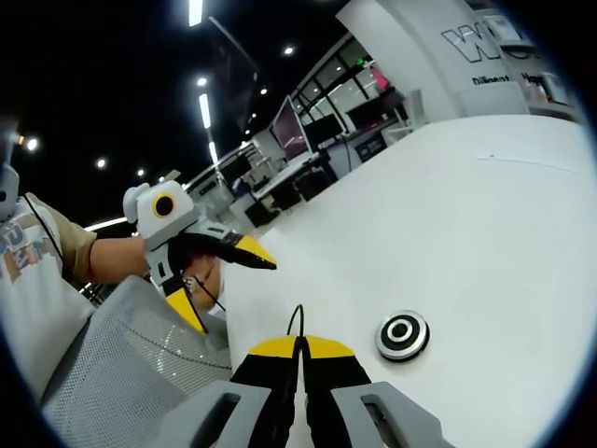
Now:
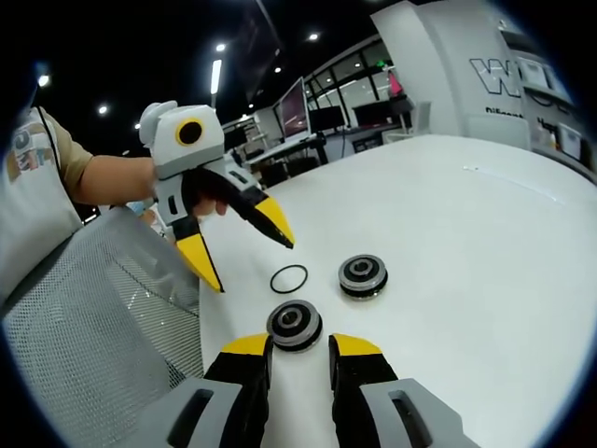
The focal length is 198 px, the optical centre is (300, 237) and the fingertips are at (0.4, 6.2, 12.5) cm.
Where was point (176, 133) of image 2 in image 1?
[153, 208]
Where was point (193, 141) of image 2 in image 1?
[168, 212]
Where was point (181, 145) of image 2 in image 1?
[160, 217]
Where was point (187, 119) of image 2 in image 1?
[158, 195]
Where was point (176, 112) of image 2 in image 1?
[149, 191]
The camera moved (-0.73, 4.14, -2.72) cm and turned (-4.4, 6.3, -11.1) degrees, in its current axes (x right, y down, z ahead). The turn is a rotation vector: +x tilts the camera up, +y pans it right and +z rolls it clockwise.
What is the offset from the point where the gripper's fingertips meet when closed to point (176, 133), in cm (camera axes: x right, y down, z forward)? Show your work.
In image 1: (153, 208)
Lens distortion: too large to triangulate
Estimated depth ≈ 13.7 cm
Right of the camera ≈ -11.4 cm
Down from the camera ≈ -9.6 cm
Offset = (right, down, depth) - fingertips = (-11.4, -9.6, 13.7) - (0.4, 6.2, 12.5) = (-11.8, -15.8, 1.2) cm
Would closing now pinch that exact spot? no
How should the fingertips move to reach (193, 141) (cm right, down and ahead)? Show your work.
In image 1: (168, 212)
Lens distortion: too large to triangulate
Estimated depth ≈ 15.4 cm
Right of the camera ≈ -10.3 cm
Down from the camera ≈ -9.3 cm
Offset = (right, down, depth) - fingertips = (-10.3, -9.3, 15.4) - (0.4, 6.2, 12.5) = (-10.7, -15.5, 2.9) cm
Would closing now pinch that exact spot? no
